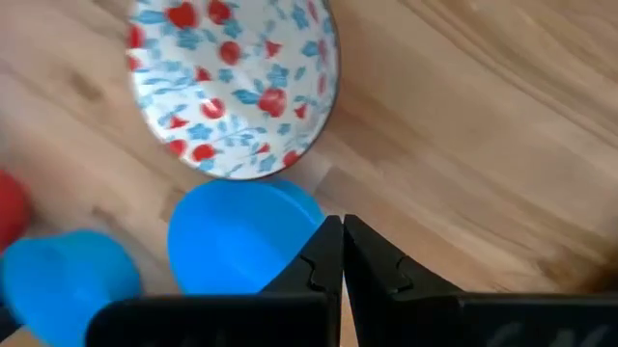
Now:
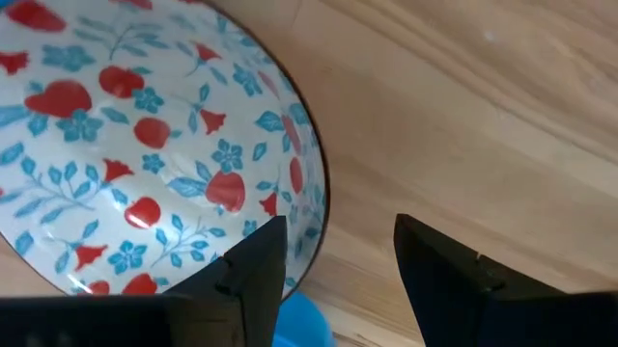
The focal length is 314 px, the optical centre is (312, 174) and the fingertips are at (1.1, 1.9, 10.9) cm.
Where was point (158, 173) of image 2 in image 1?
[228, 83]
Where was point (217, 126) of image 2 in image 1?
[274, 53]
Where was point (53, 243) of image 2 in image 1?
[160, 107]
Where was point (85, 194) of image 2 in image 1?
[181, 85]
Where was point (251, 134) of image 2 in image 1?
[296, 60]
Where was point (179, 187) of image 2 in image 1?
[240, 96]
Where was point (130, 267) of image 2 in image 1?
[201, 138]
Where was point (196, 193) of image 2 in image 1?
[251, 102]
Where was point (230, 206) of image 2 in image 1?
[273, 113]
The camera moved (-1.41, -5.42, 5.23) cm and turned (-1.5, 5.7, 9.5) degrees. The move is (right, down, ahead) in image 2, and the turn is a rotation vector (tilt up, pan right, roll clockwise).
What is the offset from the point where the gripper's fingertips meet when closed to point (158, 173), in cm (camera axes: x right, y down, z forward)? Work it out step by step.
In image 1: (228, 83)
Lens distortion: small
Without the rotation = (228, 83) rotated by (1.5, -5.7, -9.5) degrees = (177, 89)
Disparity in y = 89 − 173 = -84 px
Pixels from centre = 89 − 174 = -85 px
Depth = (focal length × move down − pixels from centre × move ahead) / disparity = (314 × (-5.42) − (-85) × 5.23) / (-84) = (-1701.88 − (-444.55)) / (-84) = -1257.33 / (-84) = 15.0 cm
Right of the camera = (x − centre x) × depth / focal length = (158 − 312) × 15.0 / 314 = -7.4 cm
Down from the camera = (y − centre y) × depth / focal length = (173 − 174) × 15.0 / 314 = 0.0 cm
From the fingertips = (right, down, depth) − fingertips = (-7.4, 0.0, 15.0) − (1.1, 1.9, 10.9) = (-8.5, -1.9, 4.1) cm
Would closing now pinch that exact spot? no
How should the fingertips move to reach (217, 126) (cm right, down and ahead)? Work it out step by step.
In image 1: (274, 53)
Lens distortion: small
Without the rotation = (274, 53) rotated by (1.5, -5.7, -9.5) degrees = (220, 52)
Disparity in y = 52 − 126 = -74 px
Pixels from centre = 52 − 174 = -122 px
Depth = (focal length × move down − pixels from centre × move ahead) / disparity = (314 × (-5.42) − (-122) × 5.23) / (-74) = (-1701.88 − (-638.06)) / (-74) = -1063.82 / (-74) = 14.4 cm
Right of the camera = (x − centre x) × depth / focal length = (217 − 312) × 14.4 / 314 = -4.4 cm
Down from the camera = (y − centre y) × depth / focal length = (126 − 174) × 14.4 / 314 = -2.2 cm
From the fingertips = (right, down, depth) − fingertips = (-4.4, -2.2, 14.4) − (1.1, 1.9, 10.9) = (-5.5, -4.1, 3.5) cm
Would closing now pinch that exact spot? no
